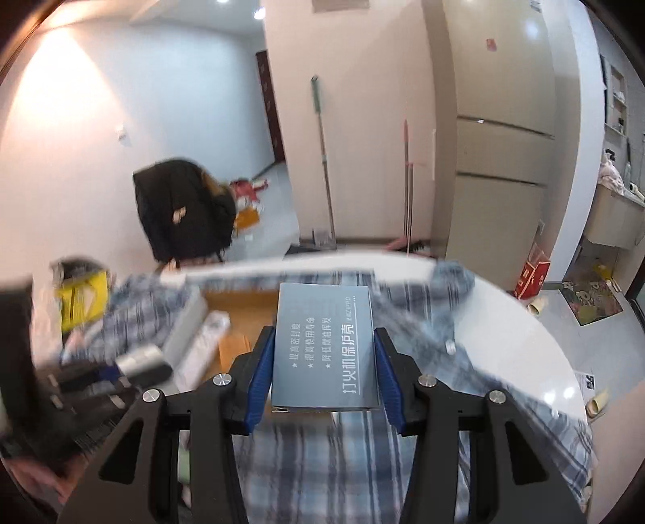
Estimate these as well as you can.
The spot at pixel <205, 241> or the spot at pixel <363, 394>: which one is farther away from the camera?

the spot at pixel <205, 241>

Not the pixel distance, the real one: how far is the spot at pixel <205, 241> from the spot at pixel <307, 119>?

969 millimeters

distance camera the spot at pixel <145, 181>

1133 millimeters

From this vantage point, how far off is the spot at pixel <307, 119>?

1306 millimeters

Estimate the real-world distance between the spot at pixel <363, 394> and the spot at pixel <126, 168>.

2215 millimeters

